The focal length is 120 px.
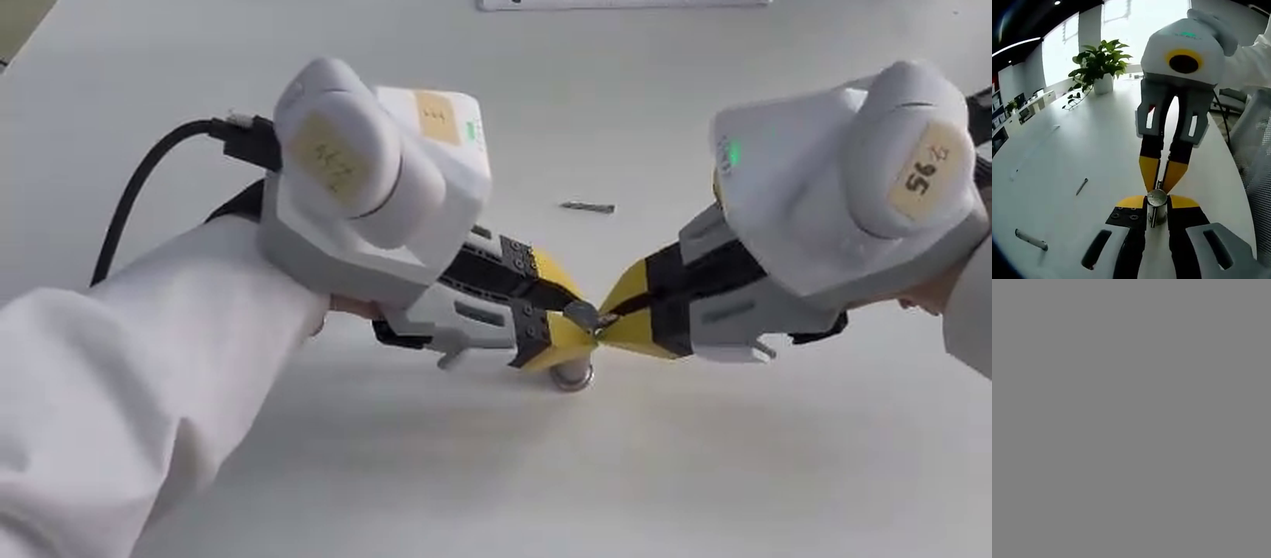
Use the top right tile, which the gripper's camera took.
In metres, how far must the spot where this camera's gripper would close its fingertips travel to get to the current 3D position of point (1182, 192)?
0.077

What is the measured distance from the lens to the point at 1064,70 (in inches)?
101.15

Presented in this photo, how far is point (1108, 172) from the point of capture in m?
0.225

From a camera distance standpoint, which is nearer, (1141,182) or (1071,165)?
(1141,182)

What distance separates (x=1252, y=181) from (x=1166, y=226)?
0.615ft

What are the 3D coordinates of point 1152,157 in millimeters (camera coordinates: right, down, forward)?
(21, 18, 121)

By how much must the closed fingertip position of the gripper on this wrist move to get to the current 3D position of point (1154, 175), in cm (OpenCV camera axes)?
(-0.2, -2.4, 1.0)

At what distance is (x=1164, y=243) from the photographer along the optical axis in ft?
0.361

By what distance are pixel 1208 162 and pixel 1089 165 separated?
9.55 inches

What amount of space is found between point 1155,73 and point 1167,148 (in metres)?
0.185

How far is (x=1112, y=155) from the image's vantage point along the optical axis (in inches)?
10.26

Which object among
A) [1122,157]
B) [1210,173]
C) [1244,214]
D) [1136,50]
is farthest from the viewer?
[1136,50]

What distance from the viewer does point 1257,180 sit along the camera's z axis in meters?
0.125

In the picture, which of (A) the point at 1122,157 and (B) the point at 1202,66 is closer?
(B) the point at 1202,66

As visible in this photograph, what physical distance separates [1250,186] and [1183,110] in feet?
0.687

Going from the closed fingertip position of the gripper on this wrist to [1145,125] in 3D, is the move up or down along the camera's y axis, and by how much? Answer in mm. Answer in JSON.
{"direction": "up", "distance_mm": 75}

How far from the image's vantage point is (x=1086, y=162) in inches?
10.04

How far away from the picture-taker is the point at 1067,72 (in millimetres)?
2592

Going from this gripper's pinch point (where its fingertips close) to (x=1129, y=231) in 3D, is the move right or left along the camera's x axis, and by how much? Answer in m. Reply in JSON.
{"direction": "left", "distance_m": 0.029}

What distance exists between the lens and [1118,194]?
0.183m

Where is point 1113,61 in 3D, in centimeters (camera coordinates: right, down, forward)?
(-13.5, -47.8, 64.7)

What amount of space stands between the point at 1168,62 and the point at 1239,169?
0.258 meters

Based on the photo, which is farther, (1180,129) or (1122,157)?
(1122,157)

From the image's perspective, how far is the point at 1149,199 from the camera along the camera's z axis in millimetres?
109

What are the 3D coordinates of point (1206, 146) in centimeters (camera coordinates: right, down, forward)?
(16.8, 1.5, 23.9)

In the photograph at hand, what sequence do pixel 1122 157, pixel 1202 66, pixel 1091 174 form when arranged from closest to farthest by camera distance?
pixel 1202 66, pixel 1091 174, pixel 1122 157

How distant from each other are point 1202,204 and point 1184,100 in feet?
0.489
